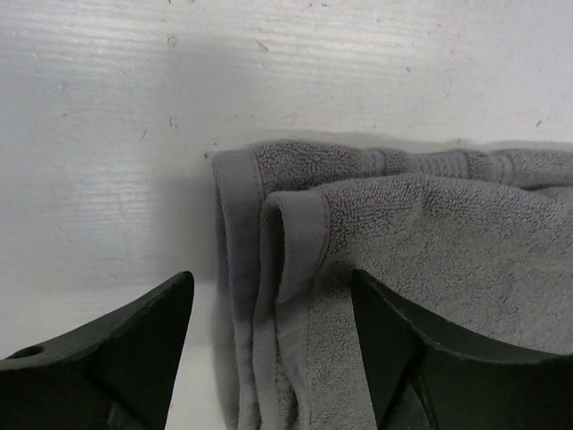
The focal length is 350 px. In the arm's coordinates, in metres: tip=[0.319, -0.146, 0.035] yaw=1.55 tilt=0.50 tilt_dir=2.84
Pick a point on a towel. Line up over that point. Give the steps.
Towel: pixel (311, 385)
Where the gripper would land: (273, 275)
Offset right in the image ≈ 0.016 m
Offset up in the image ≈ -0.054 m
Image right, in the arm's axes = (cos(yaw), sin(yaw)) = (cos(1.55), sin(1.55)) = (0.021, 1.000)
Image up, in the arm's axes = (-sin(yaw), cos(yaw)) = (-1.000, 0.021)
Move = offset right · image right + offset up · image up = 0.016 · (0.021, 1.000) + (-0.054) · (-1.000, 0.021) = (0.054, 0.015) m
New position = tip + move = (0.319, -0.146) + (0.054, 0.015) = (0.373, -0.131) m
Length of the move = √(0.054² + 0.015²) = 0.056 m
Lined up before the move (within 0.02 m)? 0.056 ≥ 0.02, so no
